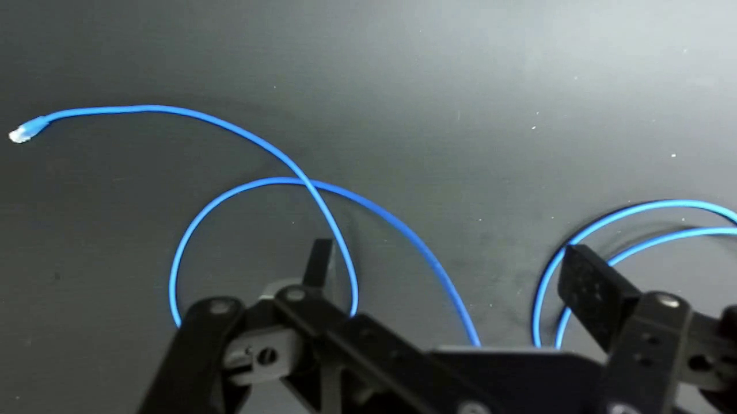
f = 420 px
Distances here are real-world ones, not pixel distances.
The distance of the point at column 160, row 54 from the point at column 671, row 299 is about 43.7 centimeters.
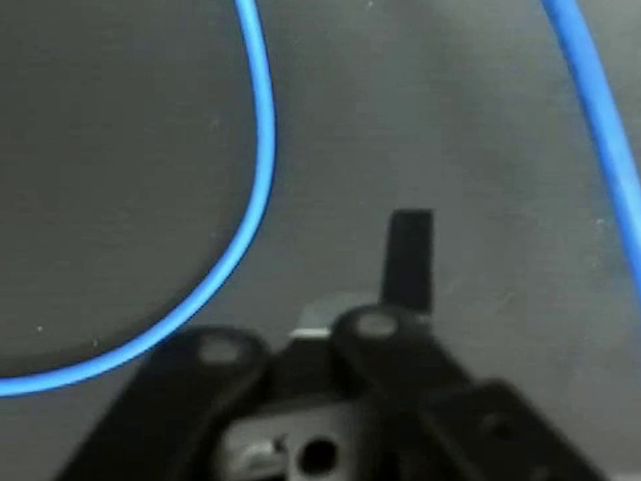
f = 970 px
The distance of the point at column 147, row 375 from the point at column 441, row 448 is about 3.8 centimeters.
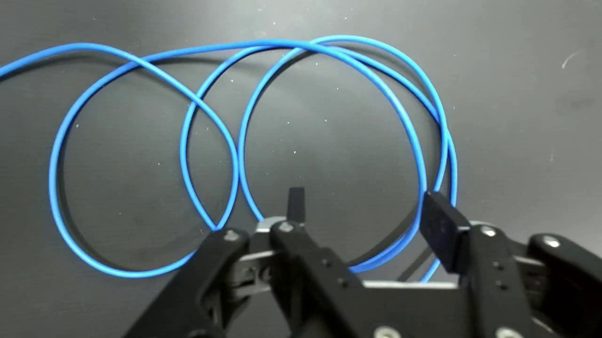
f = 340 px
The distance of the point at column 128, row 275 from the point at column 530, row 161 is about 44.8 centimeters.
